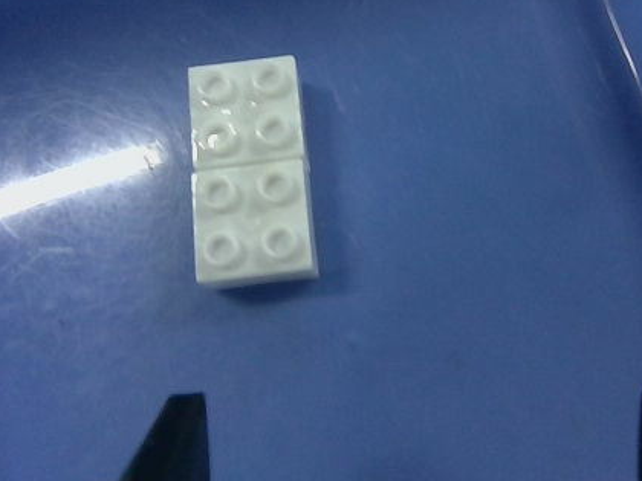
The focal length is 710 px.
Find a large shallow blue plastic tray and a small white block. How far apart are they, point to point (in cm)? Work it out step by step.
Large shallow blue plastic tray: at (575, 211), depth ≈ 21.5 cm
Small white block: at (252, 220), depth ≈ 19.7 cm
Gap across the image ≈ 9.5 cm
Depth gap = 21.5 - 19.7 = 1.8 cm
Distance = √(gap across the image² + depth gap²) = √(9.5² + 1.8²) = 9.7 cm
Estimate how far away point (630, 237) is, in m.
0.21
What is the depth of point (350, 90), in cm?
22.9
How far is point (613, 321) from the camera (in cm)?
20.6
